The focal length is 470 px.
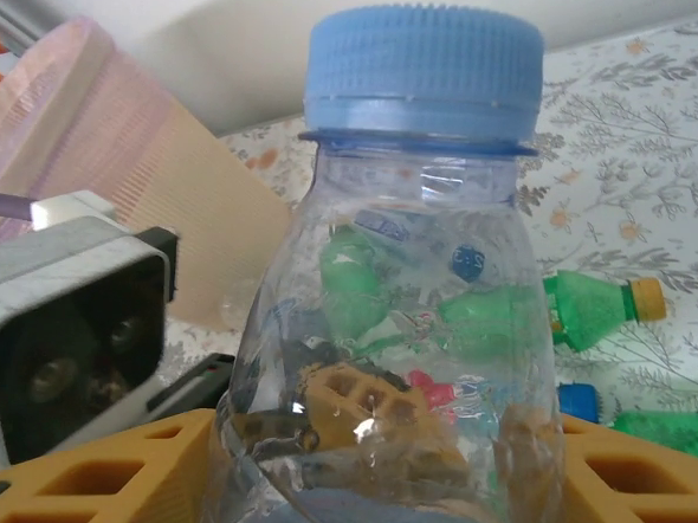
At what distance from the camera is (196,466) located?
80mm

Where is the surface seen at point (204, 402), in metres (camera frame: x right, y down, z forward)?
(-0.045, 0.044, 0.145)

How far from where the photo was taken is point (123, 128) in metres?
0.42

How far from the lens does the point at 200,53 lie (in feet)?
2.40

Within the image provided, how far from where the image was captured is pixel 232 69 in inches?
29.33

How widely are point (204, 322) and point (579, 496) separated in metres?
0.55

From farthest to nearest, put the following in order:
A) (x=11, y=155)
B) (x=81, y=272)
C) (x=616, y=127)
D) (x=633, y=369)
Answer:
1. (x=616, y=127)
2. (x=11, y=155)
3. (x=633, y=369)
4. (x=81, y=272)

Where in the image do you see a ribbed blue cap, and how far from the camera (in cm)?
[425, 78], 7.3 cm

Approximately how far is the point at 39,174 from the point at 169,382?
0.34m

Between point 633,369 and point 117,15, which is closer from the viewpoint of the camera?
point 633,369

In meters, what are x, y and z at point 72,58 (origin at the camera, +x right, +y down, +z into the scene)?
(-0.229, -0.169, 0.389)

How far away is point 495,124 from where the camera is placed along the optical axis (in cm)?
7.6

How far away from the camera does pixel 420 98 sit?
2.90 inches

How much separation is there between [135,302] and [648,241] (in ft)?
1.25

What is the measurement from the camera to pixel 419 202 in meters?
0.08

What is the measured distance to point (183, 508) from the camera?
7.5cm

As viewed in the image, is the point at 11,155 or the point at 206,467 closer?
the point at 206,467

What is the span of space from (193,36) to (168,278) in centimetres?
70.3
